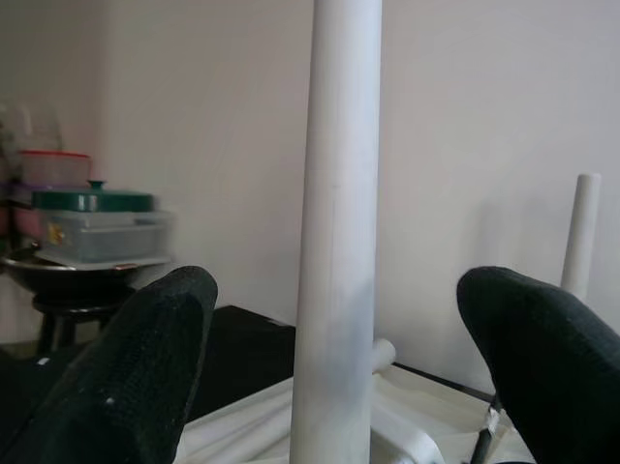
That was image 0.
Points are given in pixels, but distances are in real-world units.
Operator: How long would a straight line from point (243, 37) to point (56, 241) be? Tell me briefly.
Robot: Approximately 617 mm.
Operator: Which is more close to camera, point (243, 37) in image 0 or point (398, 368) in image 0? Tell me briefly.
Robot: point (398, 368) in image 0
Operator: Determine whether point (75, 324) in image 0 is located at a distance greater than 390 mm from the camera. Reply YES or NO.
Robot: YES
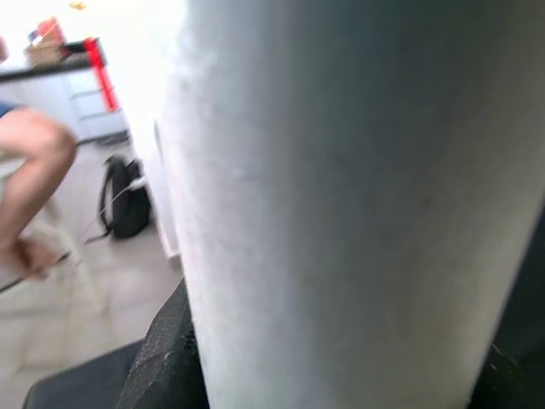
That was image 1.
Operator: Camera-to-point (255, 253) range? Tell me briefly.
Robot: Its depth is about 53 mm.
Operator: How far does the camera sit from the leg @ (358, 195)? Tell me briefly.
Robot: The leg @ (358, 195) sits about 46 mm away.
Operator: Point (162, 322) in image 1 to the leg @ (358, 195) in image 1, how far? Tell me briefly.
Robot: It comes to 46 mm.
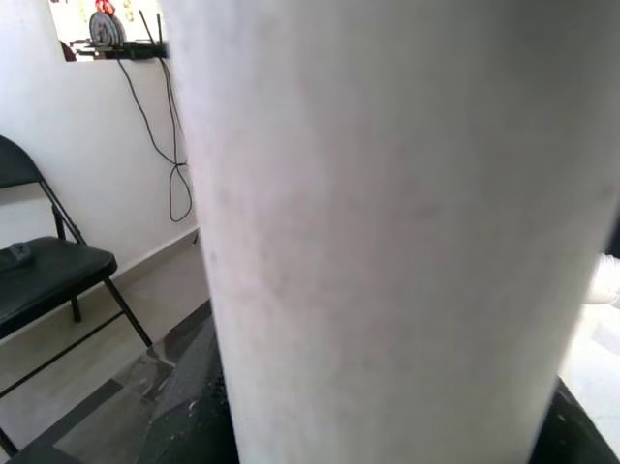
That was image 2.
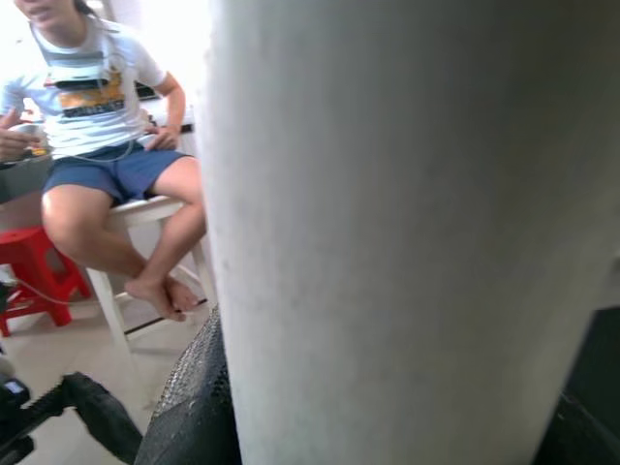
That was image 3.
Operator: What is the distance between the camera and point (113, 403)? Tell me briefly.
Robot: I'd estimate 242 mm.
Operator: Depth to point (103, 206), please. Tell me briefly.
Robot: Depth: 1052 mm.
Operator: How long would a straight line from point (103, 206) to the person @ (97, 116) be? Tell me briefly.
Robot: I'd say 313 mm.
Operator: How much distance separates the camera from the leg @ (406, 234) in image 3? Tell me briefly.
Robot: 49 mm.
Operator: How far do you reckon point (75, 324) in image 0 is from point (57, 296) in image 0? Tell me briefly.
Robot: Straight line: 78 mm.
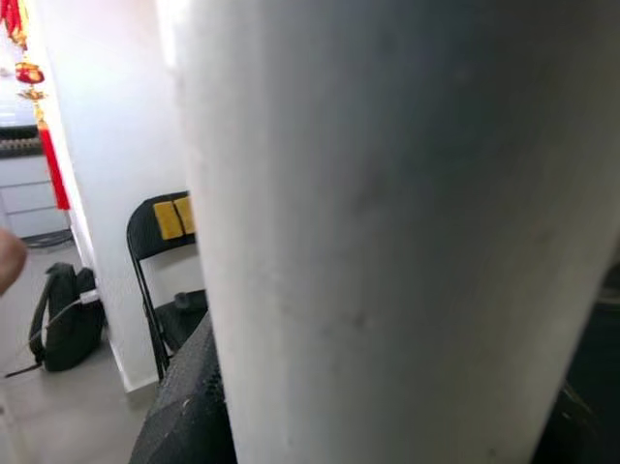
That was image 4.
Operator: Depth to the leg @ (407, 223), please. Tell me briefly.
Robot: I'd estimate 47 mm.
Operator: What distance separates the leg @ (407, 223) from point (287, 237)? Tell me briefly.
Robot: They're about 15 mm apart.
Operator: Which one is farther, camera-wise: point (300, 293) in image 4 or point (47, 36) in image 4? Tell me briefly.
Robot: Point (47, 36) in image 4 is more distant.
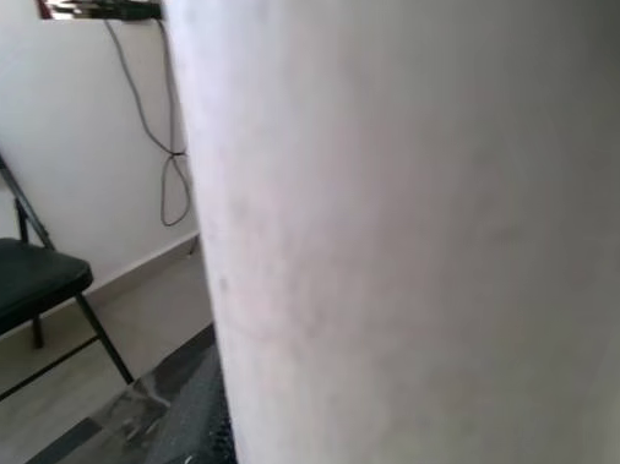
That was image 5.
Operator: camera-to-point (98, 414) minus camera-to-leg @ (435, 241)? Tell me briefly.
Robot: Looks like 305 mm.
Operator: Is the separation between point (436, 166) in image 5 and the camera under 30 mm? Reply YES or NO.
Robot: NO
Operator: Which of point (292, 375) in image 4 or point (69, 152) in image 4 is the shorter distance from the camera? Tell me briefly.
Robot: Point (292, 375) in image 4.
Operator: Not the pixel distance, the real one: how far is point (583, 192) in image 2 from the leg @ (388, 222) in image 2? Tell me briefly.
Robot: Somewhere around 25 mm.
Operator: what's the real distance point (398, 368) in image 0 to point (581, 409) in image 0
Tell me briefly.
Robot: Straight line: 622 mm.
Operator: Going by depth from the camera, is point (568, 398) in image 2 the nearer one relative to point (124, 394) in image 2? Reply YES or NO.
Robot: YES
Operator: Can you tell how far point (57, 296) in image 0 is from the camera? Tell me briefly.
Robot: The depth is 889 mm.
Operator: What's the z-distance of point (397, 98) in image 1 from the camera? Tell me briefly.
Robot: 42 mm from the camera.
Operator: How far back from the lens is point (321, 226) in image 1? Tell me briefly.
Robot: It's about 49 mm away.
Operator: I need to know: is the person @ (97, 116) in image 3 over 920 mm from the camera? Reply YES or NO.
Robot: YES
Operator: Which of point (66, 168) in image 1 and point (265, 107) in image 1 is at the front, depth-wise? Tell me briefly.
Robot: Looks like point (265, 107) in image 1.
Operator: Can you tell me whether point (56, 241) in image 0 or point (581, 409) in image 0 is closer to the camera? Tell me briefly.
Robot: Point (581, 409) in image 0.
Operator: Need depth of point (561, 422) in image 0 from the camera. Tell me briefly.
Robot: Roughly 67 mm from the viewpoint.
